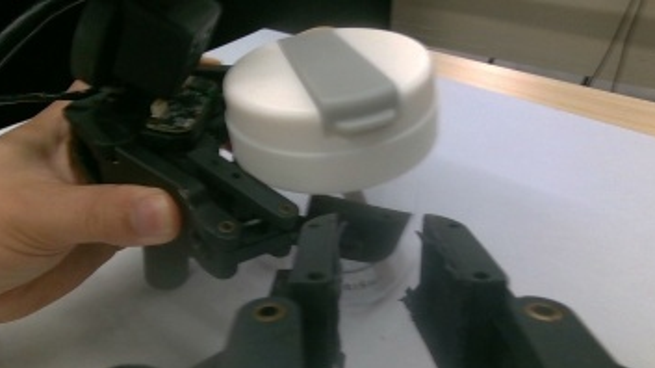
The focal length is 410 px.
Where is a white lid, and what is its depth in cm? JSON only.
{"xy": [316, 149], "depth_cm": 12.9}
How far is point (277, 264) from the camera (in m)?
0.232
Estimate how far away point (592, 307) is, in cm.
19.3
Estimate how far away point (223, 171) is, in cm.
14.2
